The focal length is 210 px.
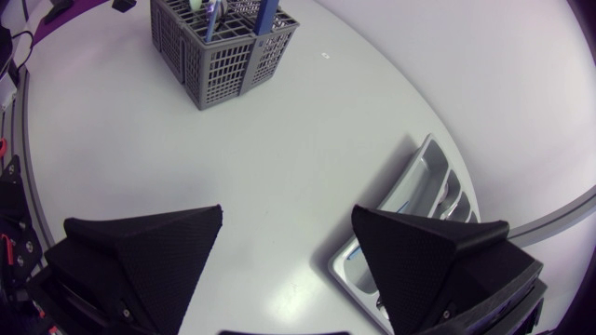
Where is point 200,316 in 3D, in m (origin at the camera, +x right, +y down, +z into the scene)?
(-0.100, 0.181, 0.172)

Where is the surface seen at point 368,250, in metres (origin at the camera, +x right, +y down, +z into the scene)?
(0.036, 0.042, 0.084)

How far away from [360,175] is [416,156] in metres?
0.118

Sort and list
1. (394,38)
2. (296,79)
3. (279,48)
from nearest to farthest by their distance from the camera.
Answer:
(279,48) → (296,79) → (394,38)

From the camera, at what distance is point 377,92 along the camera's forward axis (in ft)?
1.509

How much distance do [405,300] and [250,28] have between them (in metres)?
0.272

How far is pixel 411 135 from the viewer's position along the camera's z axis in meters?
0.445

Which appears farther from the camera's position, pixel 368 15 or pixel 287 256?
pixel 368 15

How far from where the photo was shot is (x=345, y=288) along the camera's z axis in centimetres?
24.4

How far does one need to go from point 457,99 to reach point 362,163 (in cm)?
48.1

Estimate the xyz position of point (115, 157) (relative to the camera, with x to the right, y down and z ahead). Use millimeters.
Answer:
(-226, 1, 206)

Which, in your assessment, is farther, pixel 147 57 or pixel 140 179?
pixel 147 57

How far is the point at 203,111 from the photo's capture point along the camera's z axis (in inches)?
11.04

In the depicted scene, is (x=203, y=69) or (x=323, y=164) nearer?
(x=203, y=69)

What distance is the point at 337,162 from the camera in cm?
32.7

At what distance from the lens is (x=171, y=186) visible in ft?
0.737

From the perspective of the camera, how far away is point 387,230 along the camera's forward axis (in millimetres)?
71

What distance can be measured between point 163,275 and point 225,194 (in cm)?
19.9

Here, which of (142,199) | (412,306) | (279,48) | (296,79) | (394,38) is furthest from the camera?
(394,38)

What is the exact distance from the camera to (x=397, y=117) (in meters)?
0.449

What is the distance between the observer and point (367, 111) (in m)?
0.412

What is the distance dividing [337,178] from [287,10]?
0.484 meters

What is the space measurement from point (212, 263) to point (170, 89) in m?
0.251
